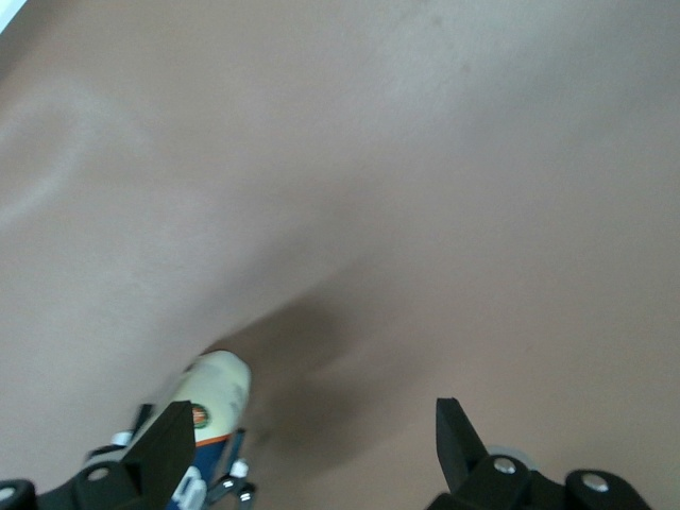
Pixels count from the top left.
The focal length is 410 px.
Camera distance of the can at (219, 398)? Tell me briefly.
The depth of the can at (219, 398) is 14.9 in.

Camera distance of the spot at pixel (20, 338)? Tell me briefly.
The depth of the spot at pixel (20, 338) is 17.9 in.

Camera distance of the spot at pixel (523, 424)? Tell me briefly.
The depth of the spot at pixel (523, 424) is 18.8 in.

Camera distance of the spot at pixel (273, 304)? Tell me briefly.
The depth of the spot at pixel (273, 304) is 17.4 in.

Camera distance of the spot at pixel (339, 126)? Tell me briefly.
The depth of the spot at pixel (339, 126) is 15.3 in.

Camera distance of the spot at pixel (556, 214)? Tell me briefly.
The depth of the spot at pixel (556, 214) is 16.0 in.

